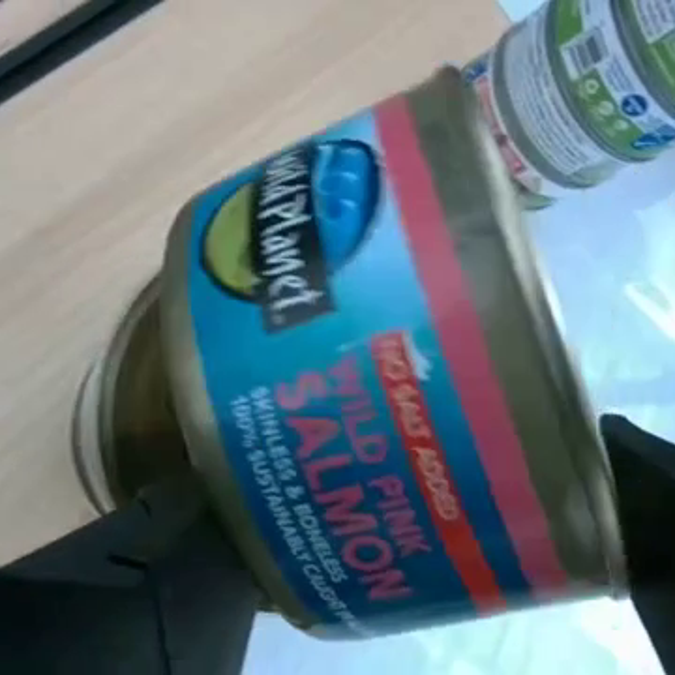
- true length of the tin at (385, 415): 70 millimeters
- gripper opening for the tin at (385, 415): 47 millimeters
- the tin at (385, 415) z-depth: 69 millimeters
